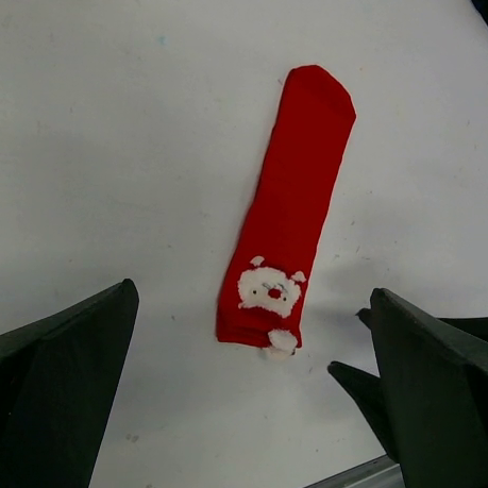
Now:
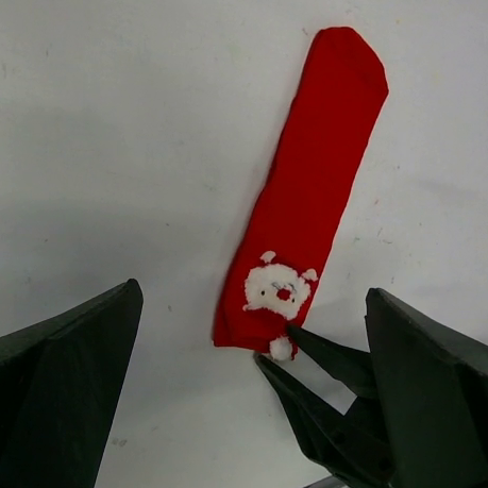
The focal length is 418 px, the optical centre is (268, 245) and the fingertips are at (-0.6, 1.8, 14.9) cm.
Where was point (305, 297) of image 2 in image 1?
[297, 297]
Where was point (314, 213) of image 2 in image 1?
[297, 223]
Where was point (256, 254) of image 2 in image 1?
[247, 259]
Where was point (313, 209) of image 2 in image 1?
[296, 220]
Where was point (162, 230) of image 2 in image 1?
[165, 250]
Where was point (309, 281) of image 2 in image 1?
[299, 282]
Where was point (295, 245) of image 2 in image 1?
[282, 250]
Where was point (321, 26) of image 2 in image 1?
[293, 65]
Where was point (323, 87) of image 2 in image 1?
[298, 116]
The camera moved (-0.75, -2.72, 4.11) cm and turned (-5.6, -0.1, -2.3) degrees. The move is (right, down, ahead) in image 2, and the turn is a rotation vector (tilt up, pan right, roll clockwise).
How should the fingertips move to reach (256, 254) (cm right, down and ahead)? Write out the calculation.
In image 1: (247, 259)
Lens distortion: small
Corrected for the turn = (247, 259) rotated by (5.6, 0.1, 2.3) degrees = (248, 217)
Shift in y = 217 - 254 = -37 px
Pixels from centre = 217 - 245 = -28 px
Depth = (focal length * move down - pixels from centre * move ahead) / shift = (418 * (-2.72) - (-28) * 4.11) / (-37) = (-1136.96 - (-115.08)) / (-37) = -1021.88 / (-37) = 27.6 cm
Right of the camera = (x - centre x) * depth / focal length = (256 - 268) * 27.6 / 418 = -0.8 cm
Down from the camera = (y - centre y) * depth / focal length = (254 - 245) * 27.6 / 418 = 0.6 cm
From the fingertips = (right, down, depth) - fingertips = (-0.8, 0.6, 27.6) - (-0.6, 1.8, 14.9) = (-0.2, -1.2, 12.7) cm
Between the fingers? no
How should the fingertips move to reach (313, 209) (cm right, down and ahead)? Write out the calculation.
In image 1: (296, 220)
Lens distortion: small
Corrected for the turn = (296, 220) rotated by (5.6, 0.1, 2.3) degrees = (299, 180)
Shift in y = 180 - 209 = -29 px
Pixels from centre = 180 - 245 = -65 px
Depth = (focal length * move down - pixels from centre * move ahead) / shift = (418 * (-2.72) - (-65) * 4.11) / (-29) = (-1136.96 - (-267.15)) / (-29) = -869.81 / (-29) = 30.0 cm
Right of the camera = (x - centre x) * depth / focal length = (313 - 268) * 30.0 / 418 = 3.2 cm
Down from the camera = (y - centre y) * depth / focal length = (209 - 245) * 30.0 / 418 = -2.6 cm
From the fingertips = (right, down, depth) - fingertips = (3.2, -2.6, 30.0) - (-0.6, 1.8, 14.9) = (3.8, -4.4, 15.1) cm
Between the fingers? no
